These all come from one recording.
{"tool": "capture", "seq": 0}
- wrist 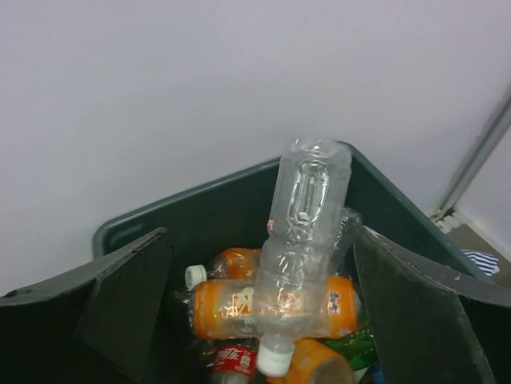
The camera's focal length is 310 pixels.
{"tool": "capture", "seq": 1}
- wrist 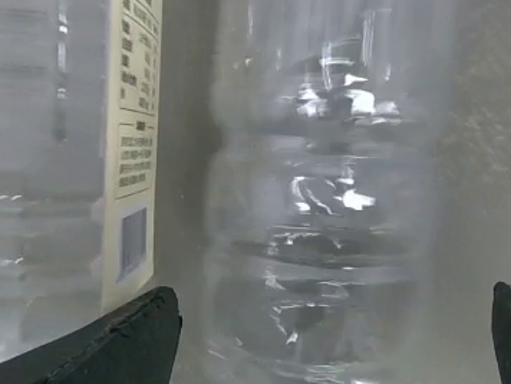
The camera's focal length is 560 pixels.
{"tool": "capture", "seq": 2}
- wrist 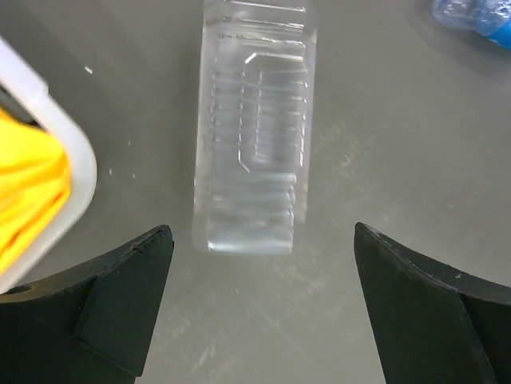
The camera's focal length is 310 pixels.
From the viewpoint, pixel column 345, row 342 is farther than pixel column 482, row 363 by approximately 23.4 centimeters.
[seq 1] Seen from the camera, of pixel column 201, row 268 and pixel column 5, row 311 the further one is pixel column 201, row 268.
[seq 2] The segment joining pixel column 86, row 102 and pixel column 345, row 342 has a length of 32.3 centimeters.
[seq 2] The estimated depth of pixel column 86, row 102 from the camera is 26.8 centimeters.
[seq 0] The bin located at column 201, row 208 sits 35.9 centimeters from the camera.
